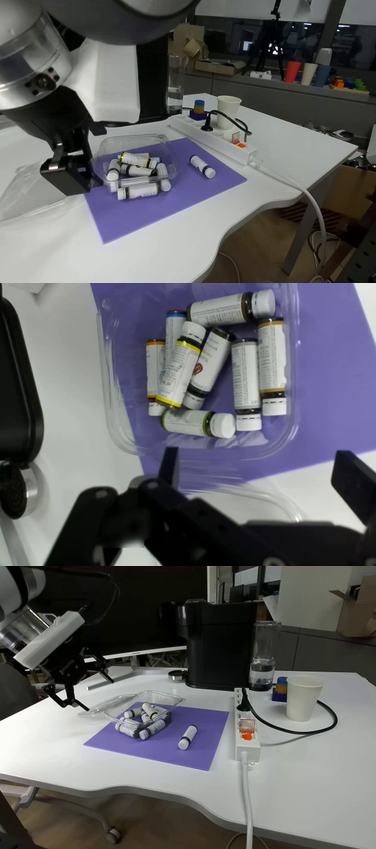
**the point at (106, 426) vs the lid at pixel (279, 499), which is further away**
the point at (106, 426)

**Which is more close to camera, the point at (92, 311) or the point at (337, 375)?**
the point at (337, 375)

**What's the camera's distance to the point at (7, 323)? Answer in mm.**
approximately 467 mm

